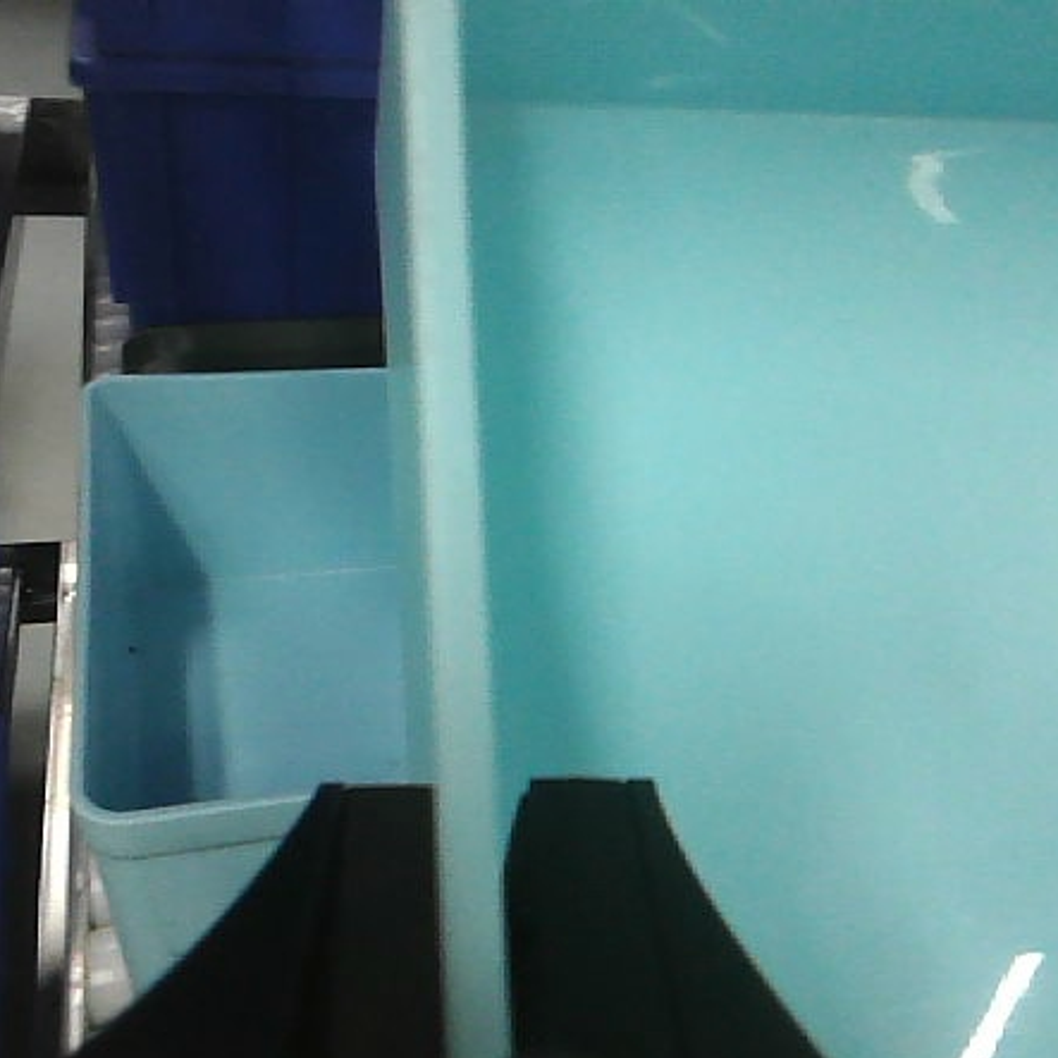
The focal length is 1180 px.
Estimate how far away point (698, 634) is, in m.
0.189
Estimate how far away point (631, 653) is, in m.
0.189
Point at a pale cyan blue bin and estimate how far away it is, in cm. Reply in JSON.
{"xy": [240, 614], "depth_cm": 55.3}
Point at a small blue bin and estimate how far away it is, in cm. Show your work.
Location: (235, 161)
Endpoints: (224, 61), (227, 319)
Apparent size = √((227 − 224)² + (319 − 61)²) = 258 px
True size ≈ 15.2 cm
Distance = focal length × true size / apparent size = 1180 × 15.2 / 258 = 69.5 cm
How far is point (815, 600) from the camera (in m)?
0.192
